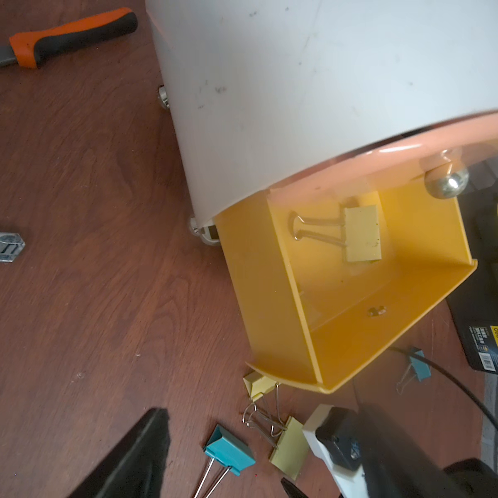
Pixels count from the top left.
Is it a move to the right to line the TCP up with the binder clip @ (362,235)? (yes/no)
yes
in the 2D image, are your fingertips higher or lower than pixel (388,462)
higher
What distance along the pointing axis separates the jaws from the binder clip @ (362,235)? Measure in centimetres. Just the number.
17.8
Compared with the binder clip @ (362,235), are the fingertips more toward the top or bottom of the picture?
bottom
